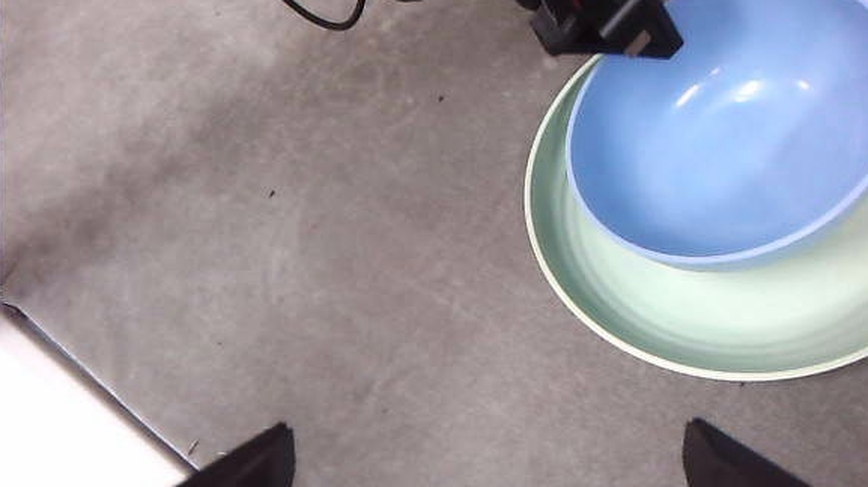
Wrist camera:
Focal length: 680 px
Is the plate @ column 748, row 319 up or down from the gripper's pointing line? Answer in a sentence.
In the gripper's frame, the vertical direction toward the plate @ column 748, row 319 is down.
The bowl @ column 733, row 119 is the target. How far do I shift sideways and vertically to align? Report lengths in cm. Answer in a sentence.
The lateral and vertical move bringing the gripper in line with the bowl @ column 733, row 119 is 11.8 cm right and 2.6 cm up.
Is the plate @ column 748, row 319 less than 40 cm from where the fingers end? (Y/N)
Y
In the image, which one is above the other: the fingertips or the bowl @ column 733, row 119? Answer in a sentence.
In the image, the bowl @ column 733, row 119 is above the fingertips.
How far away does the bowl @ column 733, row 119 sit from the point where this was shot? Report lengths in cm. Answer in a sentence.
Looking through the camera, the bowl @ column 733, row 119 is about 33.0 cm away.
